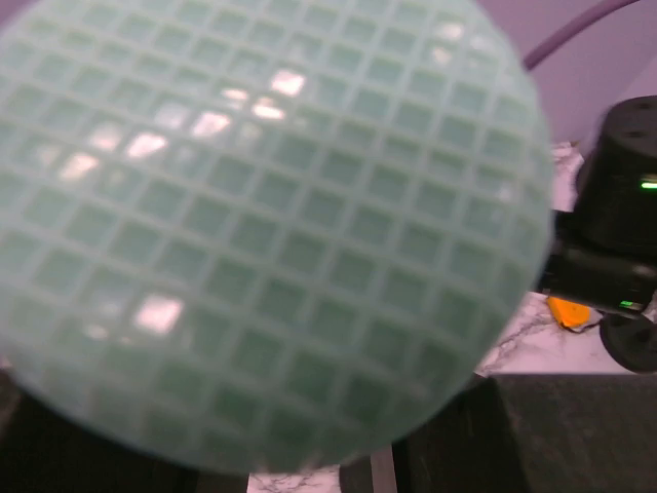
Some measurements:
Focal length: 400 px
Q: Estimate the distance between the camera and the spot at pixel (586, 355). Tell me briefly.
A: I'd say 644 mm.
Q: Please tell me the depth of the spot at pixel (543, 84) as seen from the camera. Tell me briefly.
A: Close to 756 mm.
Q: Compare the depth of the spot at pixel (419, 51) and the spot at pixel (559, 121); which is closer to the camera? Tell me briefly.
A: Going with the spot at pixel (419, 51).
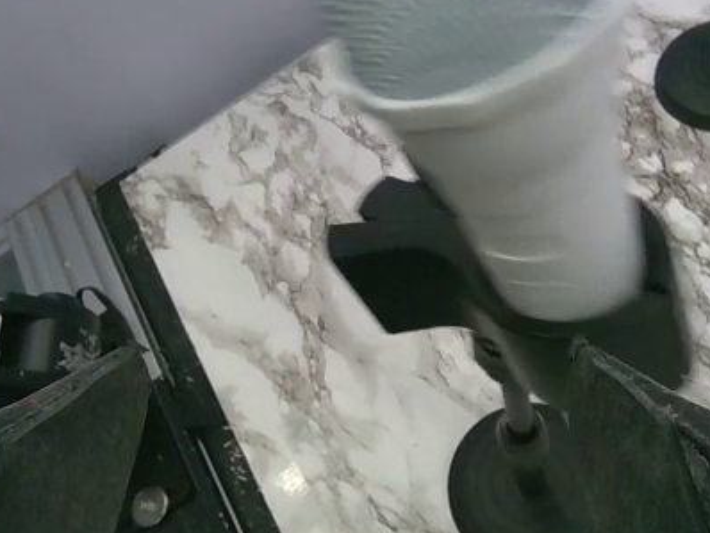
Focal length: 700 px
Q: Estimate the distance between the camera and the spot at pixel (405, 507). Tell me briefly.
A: I'd say 470 mm.
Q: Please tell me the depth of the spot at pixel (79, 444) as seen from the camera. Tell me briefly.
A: Close to 118 mm.
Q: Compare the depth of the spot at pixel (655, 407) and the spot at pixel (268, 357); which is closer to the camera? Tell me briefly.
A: Going with the spot at pixel (655, 407).
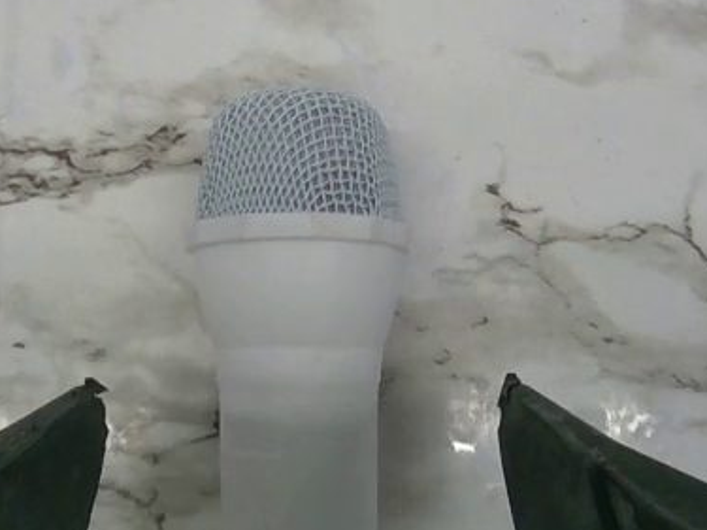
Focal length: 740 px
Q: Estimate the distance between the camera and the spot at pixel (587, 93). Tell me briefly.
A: I'd say 205 mm.
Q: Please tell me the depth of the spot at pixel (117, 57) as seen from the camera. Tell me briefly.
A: Close to 197 mm.
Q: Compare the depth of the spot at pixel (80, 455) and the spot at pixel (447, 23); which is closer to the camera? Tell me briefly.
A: Going with the spot at pixel (80, 455).
